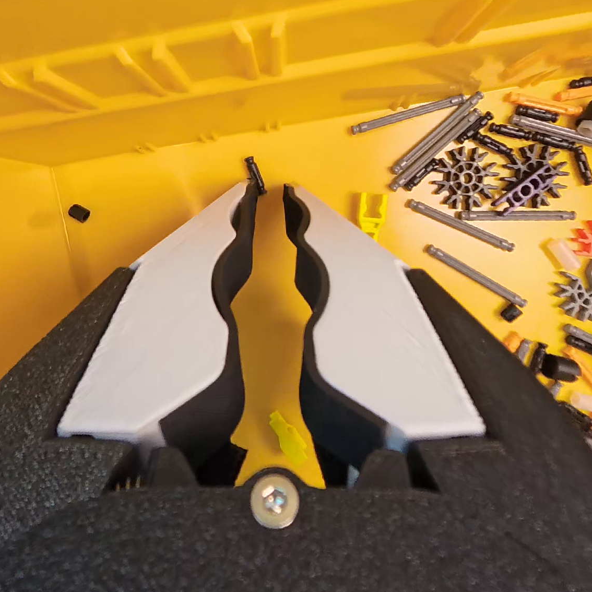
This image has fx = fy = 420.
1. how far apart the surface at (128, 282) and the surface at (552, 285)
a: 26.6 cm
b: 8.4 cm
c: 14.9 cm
c
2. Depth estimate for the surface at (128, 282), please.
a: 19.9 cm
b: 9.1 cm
b
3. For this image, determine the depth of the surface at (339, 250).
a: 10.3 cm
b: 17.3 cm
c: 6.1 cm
a
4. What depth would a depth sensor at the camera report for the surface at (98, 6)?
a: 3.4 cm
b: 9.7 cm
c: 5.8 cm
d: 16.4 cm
c
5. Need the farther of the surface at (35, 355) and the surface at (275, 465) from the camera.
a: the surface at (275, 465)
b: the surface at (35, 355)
a
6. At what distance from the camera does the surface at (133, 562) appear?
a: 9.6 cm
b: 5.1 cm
b
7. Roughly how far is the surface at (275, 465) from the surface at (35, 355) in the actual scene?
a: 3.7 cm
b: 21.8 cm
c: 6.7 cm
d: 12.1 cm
d
